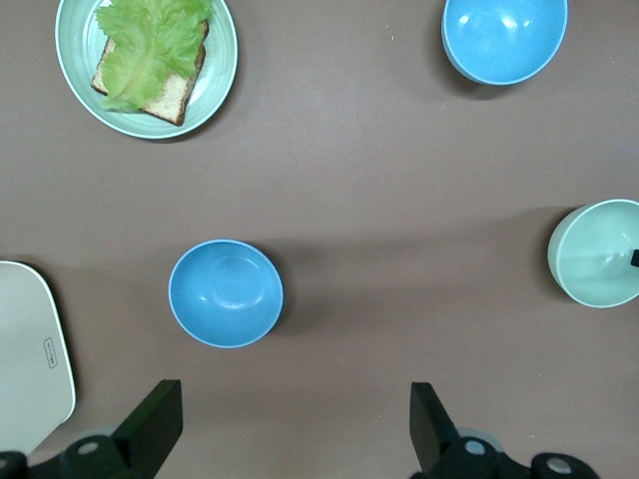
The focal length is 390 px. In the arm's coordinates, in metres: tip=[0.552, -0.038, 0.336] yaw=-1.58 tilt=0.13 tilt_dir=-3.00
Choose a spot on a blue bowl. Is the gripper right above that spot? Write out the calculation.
Blue bowl: at (225, 286)
Spot straight below the gripper: (309, 235)
Offset right in the image ≈ -0.110 m
Offset up in the image ≈ -0.061 m
Image right, in the arm's axes = (cos(yaw), sin(yaw)) = (cos(-1.58), sin(-1.58)) = (-0.009, -1.000)
Image up, in the arm's axes = (-sin(yaw), cos(yaw)) = (1.000, -0.009)
Move = offset right * image right + offset up * image up = -0.110 * (-0.009, -1.000) + (-0.061) * (1.000, -0.009) = (-0.060, 0.111) m
New position = tip + move = (0.552, -0.038) + (-0.060, 0.111) = (0.492, 0.073) m
Distance to move = sqrt((-0.060)^2 + 0.111^2) = 0.126 m
Lined up (within 0.02 m)? 0.126 >= 0.02, so no
